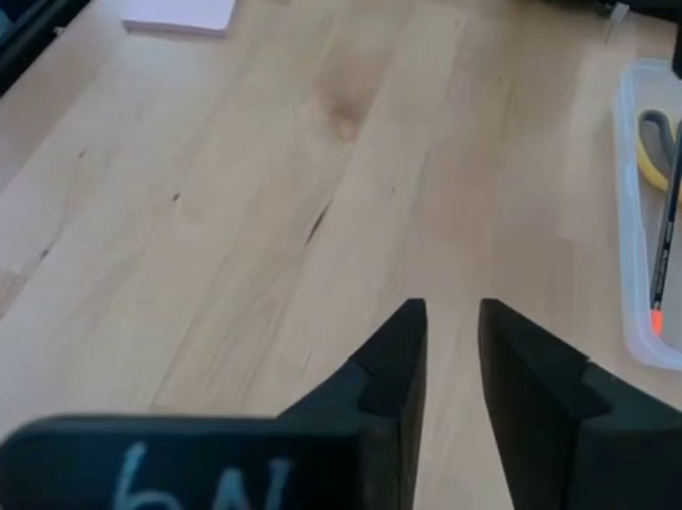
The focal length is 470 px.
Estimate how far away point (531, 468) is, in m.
0.076
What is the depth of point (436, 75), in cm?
35.6
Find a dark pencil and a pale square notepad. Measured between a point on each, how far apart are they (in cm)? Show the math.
Dark pencil: pixel (665, 239), depth ≈ 29.8 cm
Pale square notepad: pixel (182, 8), depth ≈ 35.6 cm
Offset across the image ≈ 37.8 cm
Depth offset = 35.6 - 29.8 = 5.8 cm
Total distance = √(offset across the image² + depth offset²) = √(37.8² + 5.8²) = 38.2 cm
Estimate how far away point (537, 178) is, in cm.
32.1
